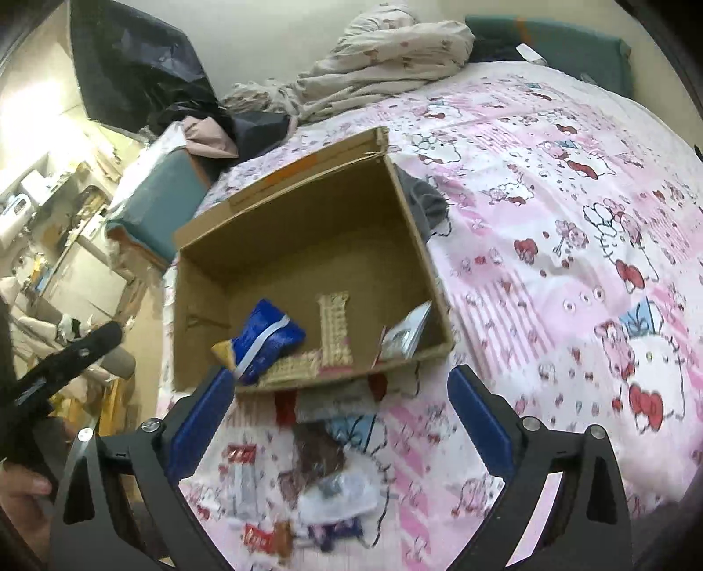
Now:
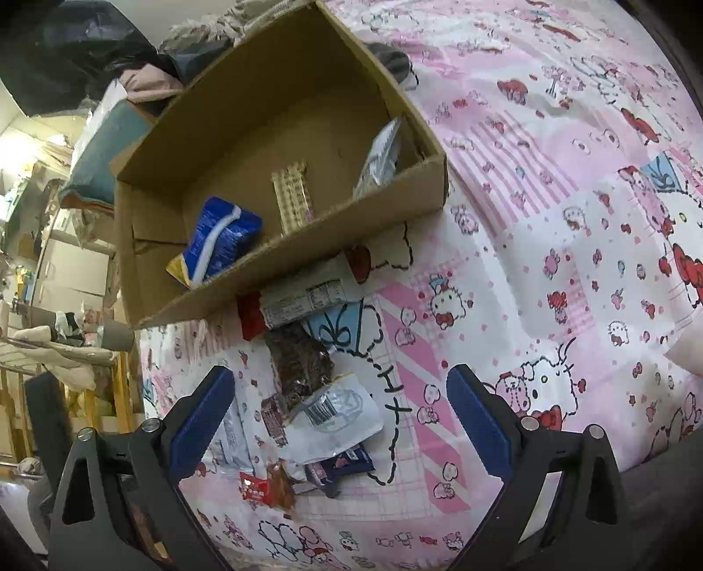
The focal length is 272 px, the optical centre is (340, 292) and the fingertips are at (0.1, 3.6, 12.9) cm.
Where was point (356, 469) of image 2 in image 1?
[349, 534]
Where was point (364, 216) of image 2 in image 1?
[391, 366]
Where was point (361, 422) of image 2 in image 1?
[360, 500]
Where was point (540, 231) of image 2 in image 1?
[517, 381]
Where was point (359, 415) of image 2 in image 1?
[359, 495]
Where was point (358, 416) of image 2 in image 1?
[359, 496]
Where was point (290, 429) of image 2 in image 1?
[302, 498]
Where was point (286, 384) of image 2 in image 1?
[305, 466]
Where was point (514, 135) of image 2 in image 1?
[517, 295]
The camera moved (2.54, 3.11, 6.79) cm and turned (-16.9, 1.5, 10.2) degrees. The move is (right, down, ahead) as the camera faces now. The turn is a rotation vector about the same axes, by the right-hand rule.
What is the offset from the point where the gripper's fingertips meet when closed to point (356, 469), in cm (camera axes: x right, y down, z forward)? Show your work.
In image 1: (349, 534)
Lens distortion: too large to triangulate
Estimated depth: about 15.8 cm
Right of the camera: about 1.1 cm
Down from the camera: about 12.3 cm
From the fingertips = (right, down, depth) - fingertips = (1.1, 12.3, 15.8) - (0.1, 3.6, 12.9) = (1.0, 8.7, 2.9) cm
If I closed now, would that point be between the fingertips? no
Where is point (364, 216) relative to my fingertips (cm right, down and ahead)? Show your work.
In image 1: (391, 366)
Lens distortion: too large to triangulate
Estimated depth: about 14.4 cm
Right of the camera = (x - centre x) * depth / focal length = (364 - 340) * 14.4 / 272 = 1.3 cm
Down from the camera = (y - centre y) * depth / focal length = (216 - 292) * 14.4 / 272 = -4.0 cm
From the fingertips = (right, down, depth) - fingertips = (1.3, -4.0, 14.4) - (0.1, 3.6, 12.9) = (1.2, -7.6, 1.5) cm
If I closed now, would that point be between the fingertips? no
